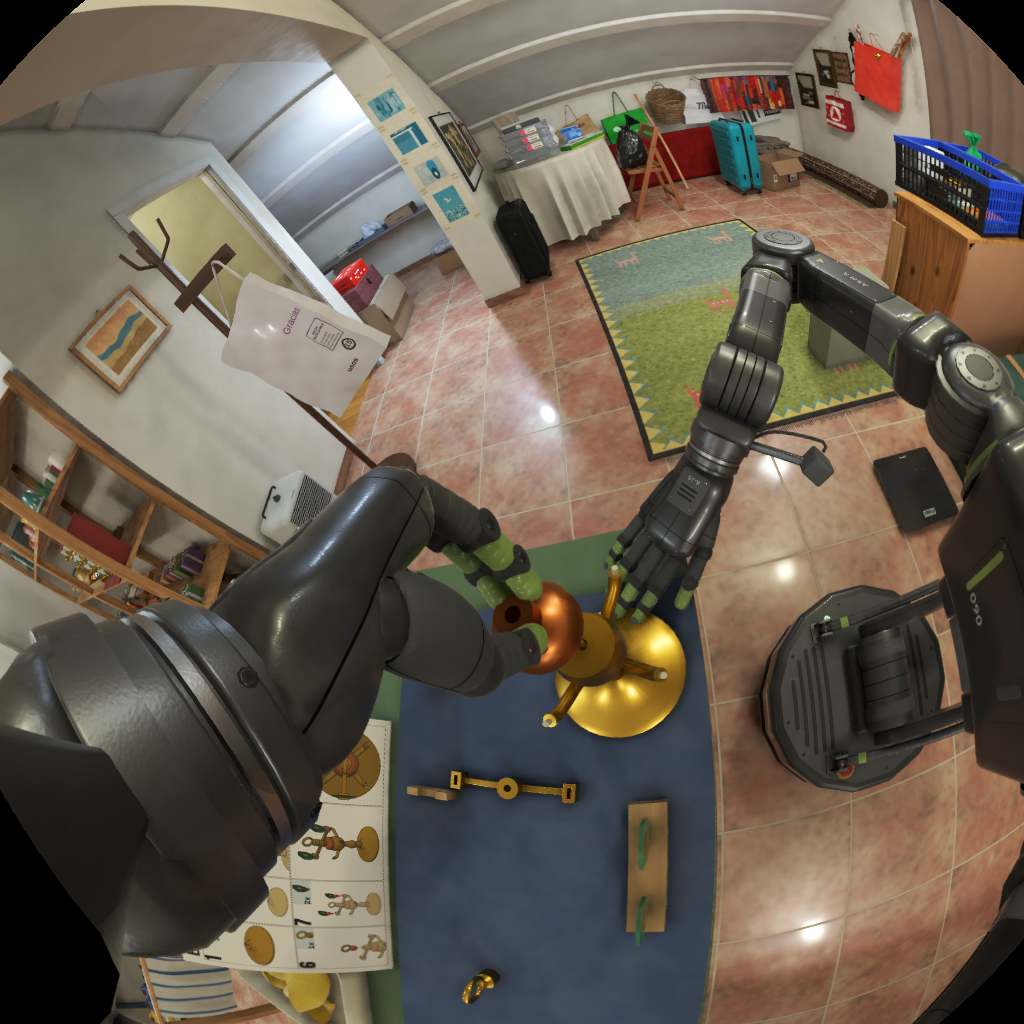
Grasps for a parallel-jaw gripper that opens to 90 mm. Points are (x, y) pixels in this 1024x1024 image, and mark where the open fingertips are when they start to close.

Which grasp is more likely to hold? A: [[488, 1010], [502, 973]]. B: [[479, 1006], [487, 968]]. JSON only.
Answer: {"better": "B", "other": "misses"}

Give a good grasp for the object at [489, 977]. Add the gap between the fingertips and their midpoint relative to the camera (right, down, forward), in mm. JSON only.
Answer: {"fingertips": [[477, 1007], [480, 963]], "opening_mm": 83, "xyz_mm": [-38, 551, 225]}

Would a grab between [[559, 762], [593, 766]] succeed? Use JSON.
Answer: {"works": false, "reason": "misses"}

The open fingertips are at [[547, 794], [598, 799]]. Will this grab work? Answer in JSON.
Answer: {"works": true}

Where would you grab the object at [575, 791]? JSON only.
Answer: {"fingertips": [[557, 789], [589, 792]]}

